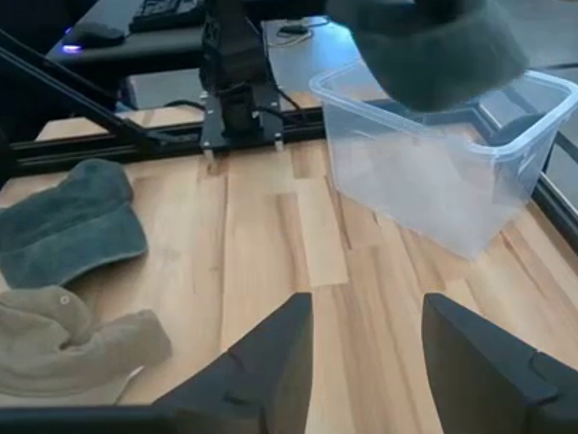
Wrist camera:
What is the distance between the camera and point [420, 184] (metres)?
0.473 metres from the camera.
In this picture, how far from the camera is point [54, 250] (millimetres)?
520 millimetres, roughly.
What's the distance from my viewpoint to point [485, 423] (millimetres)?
About 71 millimetres.
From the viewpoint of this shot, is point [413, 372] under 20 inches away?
Yes.
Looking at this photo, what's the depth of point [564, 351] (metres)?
About 0.387 metres.
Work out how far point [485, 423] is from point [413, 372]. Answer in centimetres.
Estimated: 34.8 centimetres.
